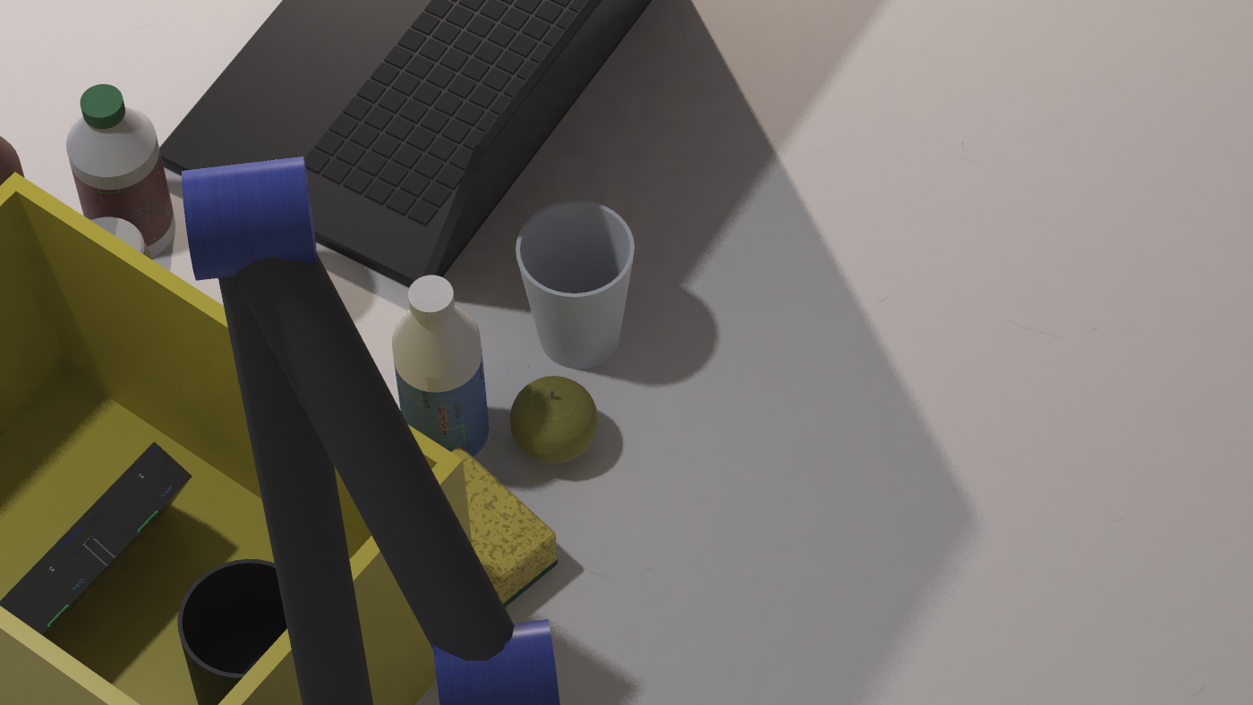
Prompt: what is distance of the bottle @ (441, 369) to the camera
Response: Its depth is about 2.18 m.

Prompt: does the camera sit more than 2 m from the laptop @ (402, 112)
(Y/N)
Response: Y.

Prompt: What's the depth of the cup @ (576, 265) in this frame?
Response: Roughly 2.33 m from the viewpoint.

Prompt: Quick one: depth of pixel (242, 641)?
Response: Close to 2.21 m.

Prompt: depth of pixel (444, 191)
Response: Depth: 2.41 m.

Prompt: If I drew a straight line from the laptop @ (402, 112) to the bottle @ (441, 369), how long would it be?
Response: Estimated: 0.34 m.

Prompt: Say the depth of pixel (82, 364).
Response: The camera is 2.31 m from pixel (82, 364).

Prompt: What is the distance between the camera and pixel (405, 397)?
Response: Pixel (405, 397) sits about 2.22 m away.

